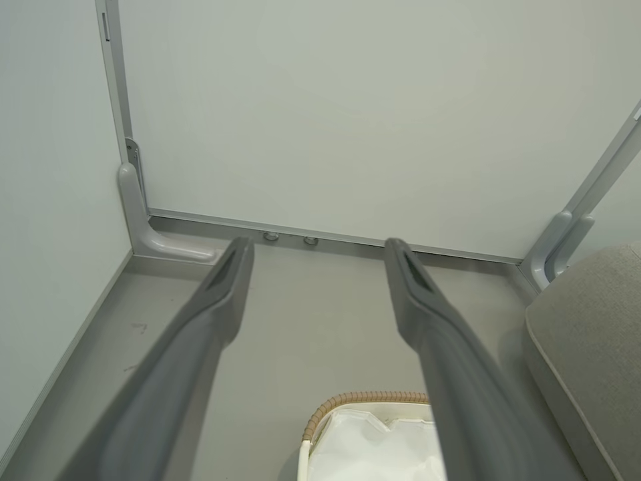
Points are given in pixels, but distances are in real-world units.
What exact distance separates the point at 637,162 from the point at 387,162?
0.555 meters

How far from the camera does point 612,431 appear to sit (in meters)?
0.439

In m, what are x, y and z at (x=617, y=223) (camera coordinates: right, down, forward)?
(0.733, -0.042, 0.793)

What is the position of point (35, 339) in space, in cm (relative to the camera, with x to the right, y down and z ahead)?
(-33.2, 11.6, 35.7)

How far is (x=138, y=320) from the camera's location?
1.910ft

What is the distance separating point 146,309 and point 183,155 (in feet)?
1.005

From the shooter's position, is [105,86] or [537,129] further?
[537,129]

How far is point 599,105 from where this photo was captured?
23.94 inches

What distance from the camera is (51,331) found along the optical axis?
38.6 centimetres

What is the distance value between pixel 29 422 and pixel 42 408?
0.101m

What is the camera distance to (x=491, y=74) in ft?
1.854

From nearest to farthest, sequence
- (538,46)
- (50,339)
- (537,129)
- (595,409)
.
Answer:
(50,339) < (595,409) < (538,46) < (537,129)

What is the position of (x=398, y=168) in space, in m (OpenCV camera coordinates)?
(0.163, -0.150, 0.672)

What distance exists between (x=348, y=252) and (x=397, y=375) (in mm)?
337

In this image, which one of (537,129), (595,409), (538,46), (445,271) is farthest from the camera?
(445,271)

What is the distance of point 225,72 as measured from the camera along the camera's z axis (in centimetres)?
53.5

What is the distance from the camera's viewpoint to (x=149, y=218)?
28.18 inches

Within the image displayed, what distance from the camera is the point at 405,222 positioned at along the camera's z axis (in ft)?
2.494

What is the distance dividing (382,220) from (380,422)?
0.439m

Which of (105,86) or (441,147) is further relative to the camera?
(441,147)

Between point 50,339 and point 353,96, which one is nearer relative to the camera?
point 50,339

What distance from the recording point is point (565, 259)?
2.756 ft

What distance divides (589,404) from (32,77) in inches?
31.93
